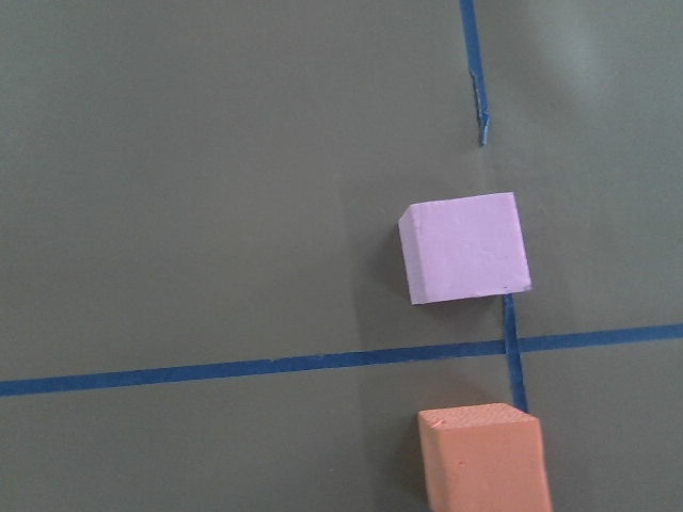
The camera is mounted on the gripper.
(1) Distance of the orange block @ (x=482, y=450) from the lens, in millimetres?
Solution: About 280 millimetres.
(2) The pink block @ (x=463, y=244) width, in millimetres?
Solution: About 75 millimetres.
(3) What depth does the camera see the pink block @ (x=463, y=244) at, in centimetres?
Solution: About 29.5 centimetres.
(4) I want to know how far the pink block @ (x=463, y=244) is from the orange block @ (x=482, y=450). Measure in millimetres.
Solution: About 118 millimetres.
